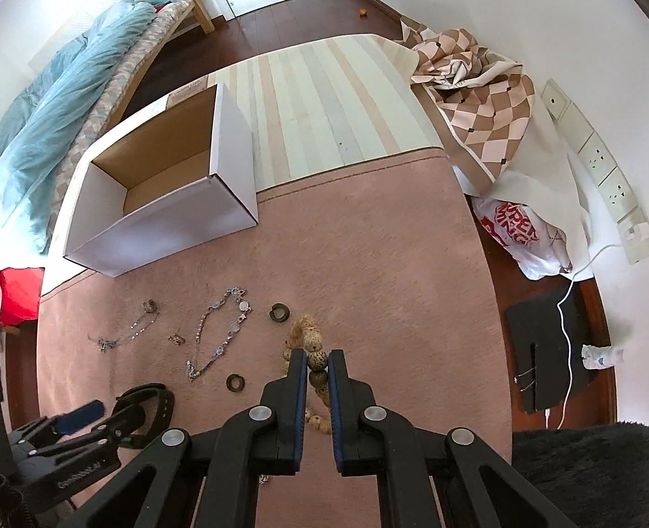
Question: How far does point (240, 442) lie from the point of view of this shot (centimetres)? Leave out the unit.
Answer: 5.7

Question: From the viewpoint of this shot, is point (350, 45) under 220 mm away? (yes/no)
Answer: no

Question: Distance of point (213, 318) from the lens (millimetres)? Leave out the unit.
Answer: 204

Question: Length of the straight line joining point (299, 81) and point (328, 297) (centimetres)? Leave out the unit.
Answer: 25.8

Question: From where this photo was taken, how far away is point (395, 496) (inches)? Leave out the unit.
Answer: 1.6

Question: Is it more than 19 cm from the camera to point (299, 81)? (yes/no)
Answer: yes

